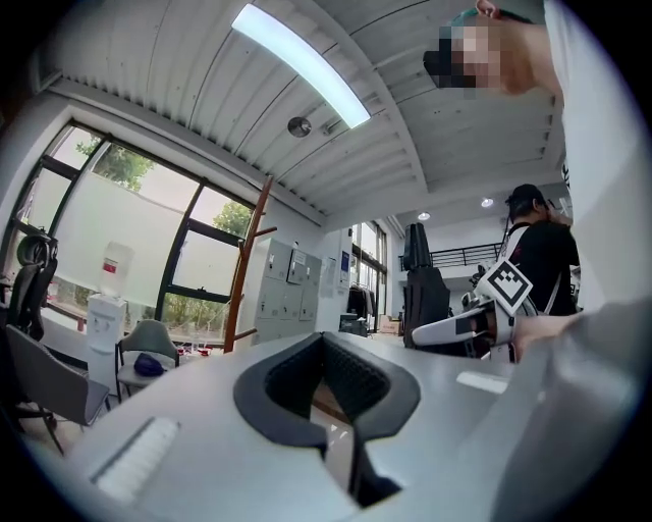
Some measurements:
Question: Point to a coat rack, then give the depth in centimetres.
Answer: (243,257), 52 cm

